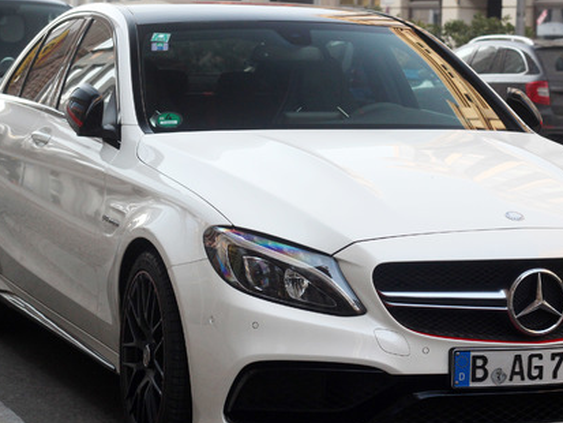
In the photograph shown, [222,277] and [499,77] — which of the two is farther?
[499,77]

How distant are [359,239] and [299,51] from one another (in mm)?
1829

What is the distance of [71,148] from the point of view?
6167mm

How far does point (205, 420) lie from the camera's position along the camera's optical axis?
477 centimetres

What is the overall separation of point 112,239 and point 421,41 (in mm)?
1942

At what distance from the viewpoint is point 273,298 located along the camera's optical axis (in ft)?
15.2

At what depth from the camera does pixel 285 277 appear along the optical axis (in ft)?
15.2

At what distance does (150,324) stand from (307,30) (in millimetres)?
1787

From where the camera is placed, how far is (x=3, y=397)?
20.2ft

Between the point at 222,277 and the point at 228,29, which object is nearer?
the point at 222,277

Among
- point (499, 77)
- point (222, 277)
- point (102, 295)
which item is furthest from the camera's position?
point (499, 77)

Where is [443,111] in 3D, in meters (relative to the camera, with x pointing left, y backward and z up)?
(-0.64, -6.30, 0.39)

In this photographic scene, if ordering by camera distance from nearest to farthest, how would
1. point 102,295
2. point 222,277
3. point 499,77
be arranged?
point 222,277
point 102,295
point 499,77

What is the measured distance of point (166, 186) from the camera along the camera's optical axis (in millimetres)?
5197

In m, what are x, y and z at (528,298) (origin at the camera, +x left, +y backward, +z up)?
(-0.71, -4.64, -0.25)

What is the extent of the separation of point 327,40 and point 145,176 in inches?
52.5

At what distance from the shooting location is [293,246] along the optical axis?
467 cm

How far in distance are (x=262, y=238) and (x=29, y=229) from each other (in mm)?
2039

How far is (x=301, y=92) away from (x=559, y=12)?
36.8 m

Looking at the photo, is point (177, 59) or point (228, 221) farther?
point (177, 59)

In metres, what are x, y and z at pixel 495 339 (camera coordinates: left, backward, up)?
(-0.62, -4.62, -0.37)

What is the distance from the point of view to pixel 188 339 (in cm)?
478

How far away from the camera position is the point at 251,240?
15.4ft
